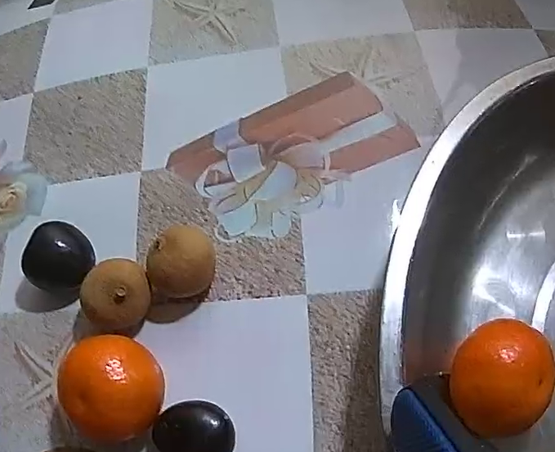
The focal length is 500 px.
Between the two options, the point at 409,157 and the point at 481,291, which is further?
the point at 409,157

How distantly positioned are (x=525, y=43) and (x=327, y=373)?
0.185m

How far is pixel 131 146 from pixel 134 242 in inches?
1.95

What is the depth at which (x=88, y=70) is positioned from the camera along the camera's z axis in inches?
9.55

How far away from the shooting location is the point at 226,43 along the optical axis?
23.8cm

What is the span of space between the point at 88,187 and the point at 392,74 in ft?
0.481

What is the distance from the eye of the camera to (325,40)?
231 mm

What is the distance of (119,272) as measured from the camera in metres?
0.169

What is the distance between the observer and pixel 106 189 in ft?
0.692

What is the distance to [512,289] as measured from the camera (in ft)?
0.562

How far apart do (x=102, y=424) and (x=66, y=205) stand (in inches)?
4.24

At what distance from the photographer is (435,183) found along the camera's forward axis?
15.8cm

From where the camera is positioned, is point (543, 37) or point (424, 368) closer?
point (424, 368)

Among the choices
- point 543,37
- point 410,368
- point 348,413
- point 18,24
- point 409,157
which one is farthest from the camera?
point 18,24

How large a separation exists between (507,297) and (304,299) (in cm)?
7.6

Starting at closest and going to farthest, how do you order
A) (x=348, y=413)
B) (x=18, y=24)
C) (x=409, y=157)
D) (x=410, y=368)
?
1. (x=410, y=368)
2. (x=348, y=413)
3. (x=409, y=157)
4. (x=18, y=24)

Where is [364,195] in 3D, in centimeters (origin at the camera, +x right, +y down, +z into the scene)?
(3.4, -1.2, 19.5)

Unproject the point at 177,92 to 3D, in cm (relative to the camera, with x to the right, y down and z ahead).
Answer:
(-4.6, -6.4, 22.9)

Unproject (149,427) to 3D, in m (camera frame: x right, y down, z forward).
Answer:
(-0.040, 0.066, 0.151)

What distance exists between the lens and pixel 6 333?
187 mm

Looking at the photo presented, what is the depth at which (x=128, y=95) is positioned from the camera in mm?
232

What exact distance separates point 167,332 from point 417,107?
139 millimetres

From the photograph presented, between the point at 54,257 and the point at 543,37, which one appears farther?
the point at 543,37
